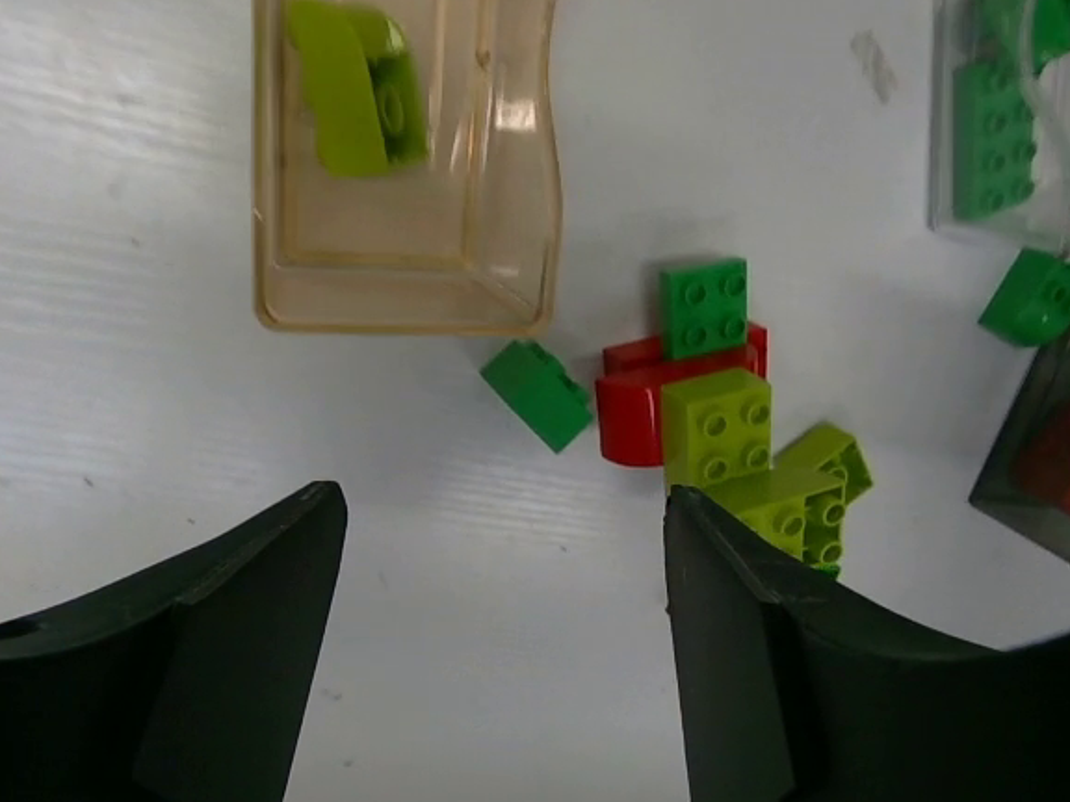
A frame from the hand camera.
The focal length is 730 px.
Is there a yellow-green lego in view? Return a boolean. Answer: true
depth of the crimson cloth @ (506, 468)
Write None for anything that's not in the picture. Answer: None
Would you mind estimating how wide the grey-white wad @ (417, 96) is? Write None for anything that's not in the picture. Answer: None
Give a pixel on a green lego, and its distance along the optical axis in mm. Write None for anything that's not in the picture. Answer: (704, 307), 266 millimeters
